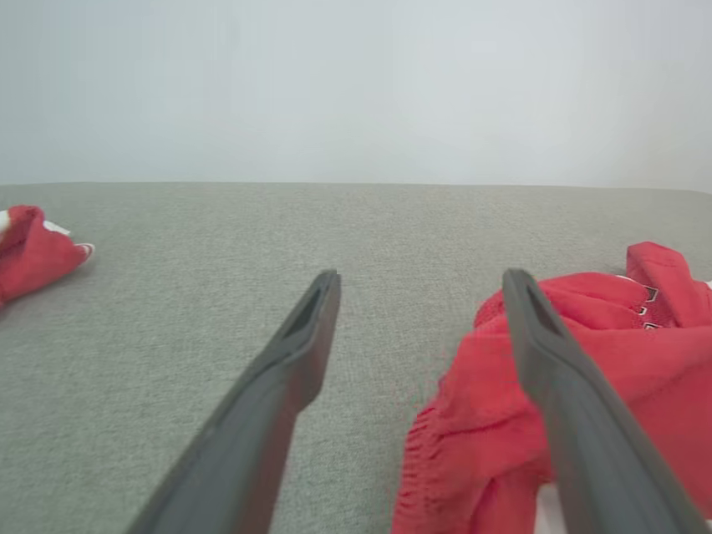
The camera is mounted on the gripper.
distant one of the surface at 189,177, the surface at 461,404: the surface at 189,177
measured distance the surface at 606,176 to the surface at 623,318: 63.9 centimetres
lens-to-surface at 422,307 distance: 27.0 centimetres
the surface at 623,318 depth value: 19.4 centimetres
